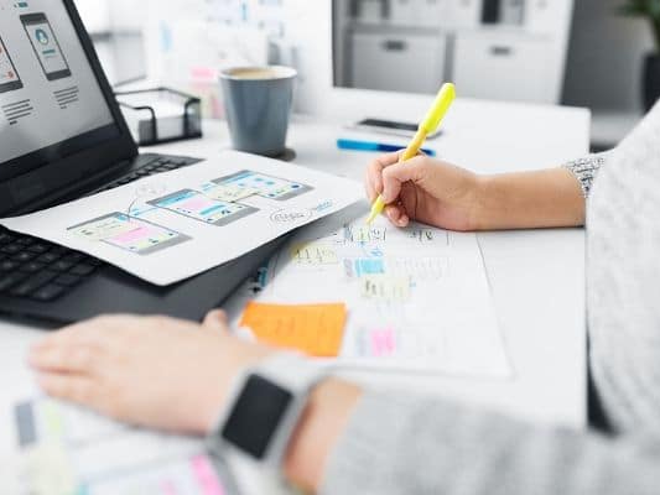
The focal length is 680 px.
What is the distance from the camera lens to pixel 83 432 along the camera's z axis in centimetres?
40

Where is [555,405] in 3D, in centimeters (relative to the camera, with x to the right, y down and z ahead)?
(14, 10, 42)

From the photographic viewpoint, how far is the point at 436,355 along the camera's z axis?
0.48 metres

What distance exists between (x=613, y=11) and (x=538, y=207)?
272cm

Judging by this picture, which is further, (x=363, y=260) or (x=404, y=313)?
(x=363, y=260)

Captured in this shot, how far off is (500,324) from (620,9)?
280cm

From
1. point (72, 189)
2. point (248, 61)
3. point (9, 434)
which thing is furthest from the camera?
point (248, 61)

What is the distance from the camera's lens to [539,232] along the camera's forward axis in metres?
0.70

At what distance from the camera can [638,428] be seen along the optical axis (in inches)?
16.1

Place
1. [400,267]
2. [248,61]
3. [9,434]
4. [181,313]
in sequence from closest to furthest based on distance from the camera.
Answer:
[9,434], [181,313], [400,267], [248,61]

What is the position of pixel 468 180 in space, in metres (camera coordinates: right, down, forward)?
(0.15, -0.07, 0.72)

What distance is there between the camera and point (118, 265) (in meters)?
0.55

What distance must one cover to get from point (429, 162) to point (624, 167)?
8.3 inches

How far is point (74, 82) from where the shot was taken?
0.80m

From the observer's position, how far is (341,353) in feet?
1.57

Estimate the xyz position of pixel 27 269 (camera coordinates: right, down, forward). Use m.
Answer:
(-0.24, 0.02, 0.54)

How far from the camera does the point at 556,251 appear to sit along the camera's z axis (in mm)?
652

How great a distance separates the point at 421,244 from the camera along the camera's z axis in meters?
0.67

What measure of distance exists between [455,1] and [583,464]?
2793mm

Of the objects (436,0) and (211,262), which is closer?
(211,262)

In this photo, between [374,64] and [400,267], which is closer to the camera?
[400,267]

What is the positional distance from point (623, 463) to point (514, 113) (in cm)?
93

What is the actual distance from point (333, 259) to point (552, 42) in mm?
2485
